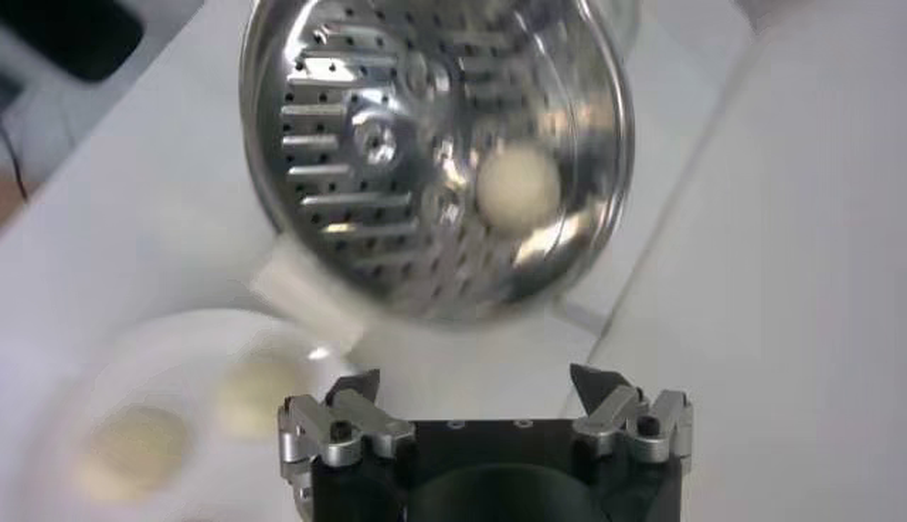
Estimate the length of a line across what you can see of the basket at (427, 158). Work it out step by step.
Actual size ~ 28.4 cm
Edges: (251, 175), (631, 175)
Apparent size = 631 - 251 = 380 px
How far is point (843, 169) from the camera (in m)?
0.711
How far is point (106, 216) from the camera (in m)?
0.434
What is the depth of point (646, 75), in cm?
66.2
